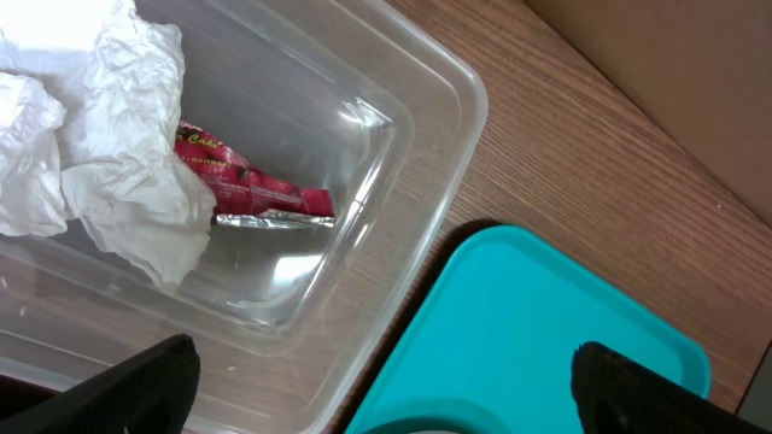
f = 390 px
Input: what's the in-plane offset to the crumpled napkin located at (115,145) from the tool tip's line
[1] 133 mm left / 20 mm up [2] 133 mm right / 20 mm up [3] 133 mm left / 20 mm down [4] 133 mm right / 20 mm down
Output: 1
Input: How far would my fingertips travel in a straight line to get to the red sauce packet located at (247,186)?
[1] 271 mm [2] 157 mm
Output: 2
